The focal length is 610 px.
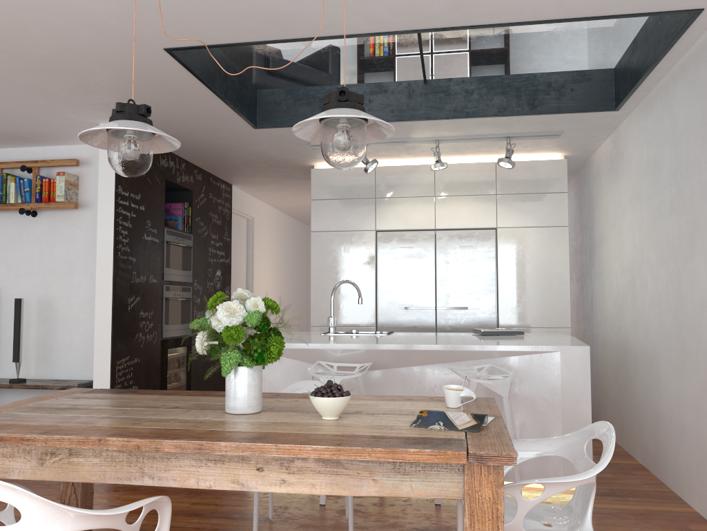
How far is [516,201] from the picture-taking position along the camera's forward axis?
5638mm

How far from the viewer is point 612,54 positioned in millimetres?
4147

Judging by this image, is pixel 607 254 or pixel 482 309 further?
pixel 482 309

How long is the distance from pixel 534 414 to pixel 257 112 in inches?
118

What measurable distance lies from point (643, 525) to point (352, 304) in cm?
324

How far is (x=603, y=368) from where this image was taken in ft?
17.6

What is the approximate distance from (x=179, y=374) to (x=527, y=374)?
3.33 metres

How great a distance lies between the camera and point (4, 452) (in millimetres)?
1881

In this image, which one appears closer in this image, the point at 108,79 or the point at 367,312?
the point at 108,79

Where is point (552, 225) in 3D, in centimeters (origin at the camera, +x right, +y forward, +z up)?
(181, 557, 37)

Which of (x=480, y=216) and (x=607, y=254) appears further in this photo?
(x=480, y=216)

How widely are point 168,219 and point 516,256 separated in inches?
128

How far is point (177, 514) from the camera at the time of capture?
3283 mm

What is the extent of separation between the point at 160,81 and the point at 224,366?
2398mm

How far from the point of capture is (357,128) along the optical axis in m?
2.16

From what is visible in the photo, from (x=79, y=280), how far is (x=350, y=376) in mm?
2907

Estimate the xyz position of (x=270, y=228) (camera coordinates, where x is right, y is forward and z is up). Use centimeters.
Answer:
(-116, 861, 52)

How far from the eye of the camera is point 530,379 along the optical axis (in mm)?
3694

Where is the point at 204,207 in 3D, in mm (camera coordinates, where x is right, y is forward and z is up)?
(-1532, 6305, 594)

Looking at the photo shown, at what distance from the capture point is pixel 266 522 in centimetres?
316

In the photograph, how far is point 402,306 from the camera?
5758 mm

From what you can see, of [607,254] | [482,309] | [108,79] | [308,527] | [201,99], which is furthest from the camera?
[482,309]

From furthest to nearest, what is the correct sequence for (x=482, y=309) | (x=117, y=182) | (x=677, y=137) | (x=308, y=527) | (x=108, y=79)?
(x=482, y=309) → (x=117, y=182) → (x=108, y=79) → (x=677, y=137) → (x=308, y=527)
